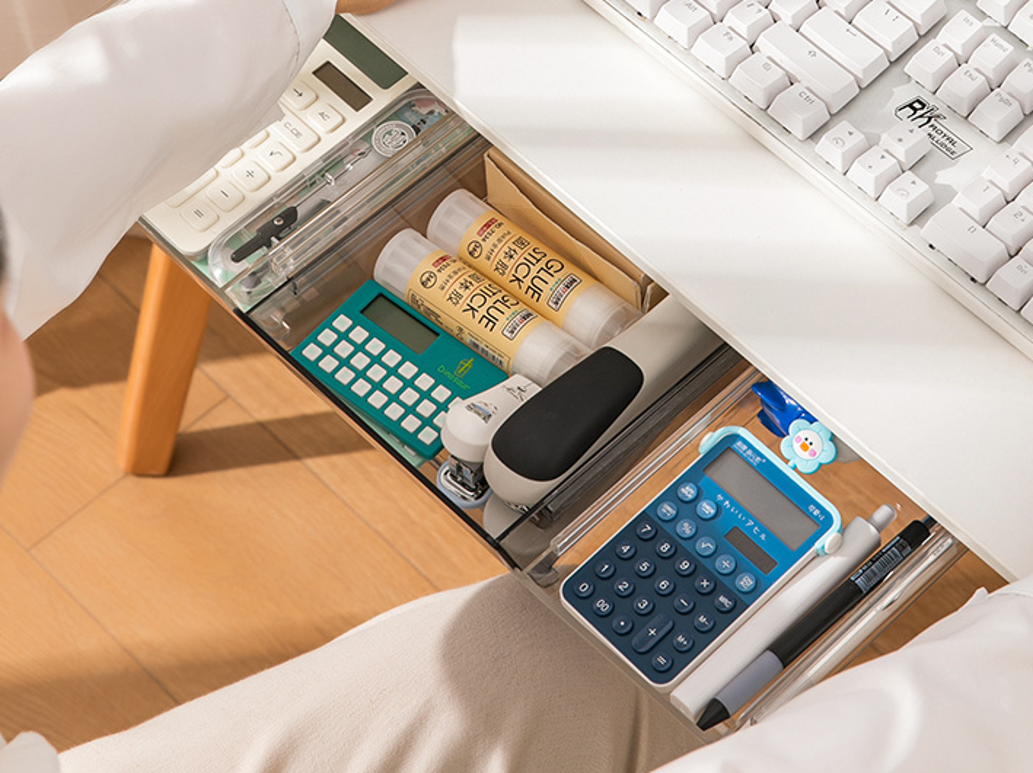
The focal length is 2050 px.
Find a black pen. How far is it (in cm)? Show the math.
Pixel: (816, 622)
Opposite edges: (700, 727), (933, 520)
Size in the image = √((933 − 700)² + (727 − 520)²) = 312 px
Physical size ≈ 13.4 cm
Distance = focal length × physical size ÷ size in the image = 2050 × 13.4 ÷ 312 = 88.0 cm
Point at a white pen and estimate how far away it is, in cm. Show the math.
Pixel: (780, 613)
Opposite edges: (678, 706), (893, 508)
Size in the image = √((893 − 678)² + (706 − 508)²) = 292 px
Physical size ≈ 12.7 cm
Distance = focal length × physical size ÷ size in the image = 2050 × 12.7 ÷ 292 = 89.2 cm
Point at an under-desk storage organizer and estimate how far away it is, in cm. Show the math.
Pixel: (598, 478)
Opposite edges: (324, 227), (872, 635)
Size in the image = √((872 − 324)² + (635 − 227)²) = 683 px
Physical size ≈ 31.1 cm
Distance = focal length × physical size ÷ size in the image = 2050 × 31.1 ÷ 683 = 93.3 cm
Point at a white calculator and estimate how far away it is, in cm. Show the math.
Pixel: (289, 140)
Opposite edges: (169, 242), (382, 53)
Size in the image = √((382 − 169)² + (242 − 53)²) = 285 px
Physical size ≈ 13.8 cm
Distance = focal length × physical size ÷ size in the image = 2050 × 13.8 ÷ 285 = 99.3 cm
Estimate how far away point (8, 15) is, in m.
1.197
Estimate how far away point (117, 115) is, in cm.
83.0
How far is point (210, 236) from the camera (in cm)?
96.6
